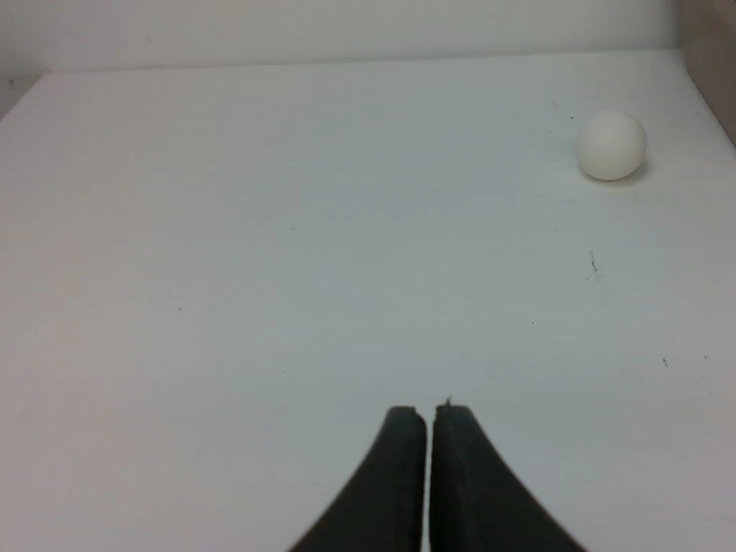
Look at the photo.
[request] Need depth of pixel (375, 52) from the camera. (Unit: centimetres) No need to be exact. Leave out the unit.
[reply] 56
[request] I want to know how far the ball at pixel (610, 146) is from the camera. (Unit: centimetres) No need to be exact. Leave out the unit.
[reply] 39
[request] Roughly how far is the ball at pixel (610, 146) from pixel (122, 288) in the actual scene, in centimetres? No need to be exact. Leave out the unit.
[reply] 28
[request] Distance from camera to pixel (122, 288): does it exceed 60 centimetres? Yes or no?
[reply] no
